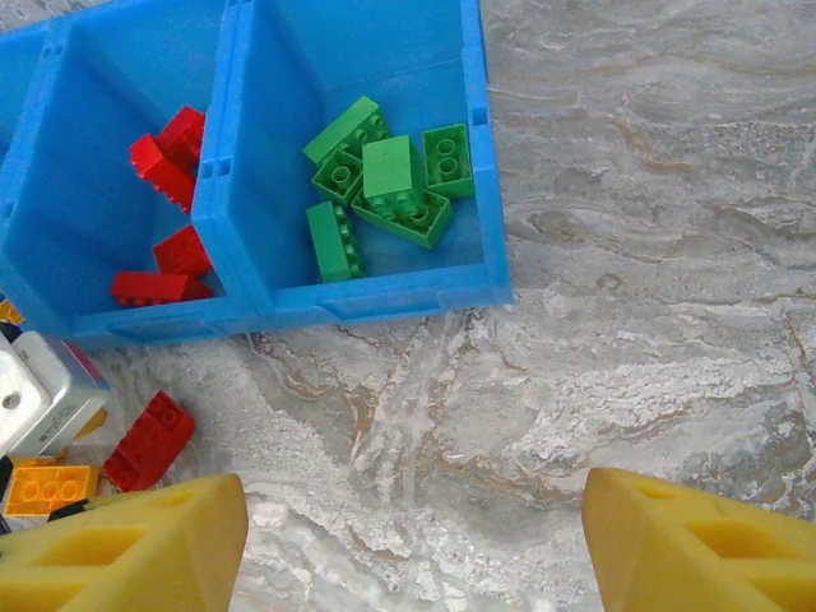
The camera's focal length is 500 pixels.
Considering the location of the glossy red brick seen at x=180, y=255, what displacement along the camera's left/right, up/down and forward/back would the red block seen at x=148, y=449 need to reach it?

Right 0.1 inches, then up 5.3 inches, then forward 1.7 inches

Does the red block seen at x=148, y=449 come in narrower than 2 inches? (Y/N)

Y

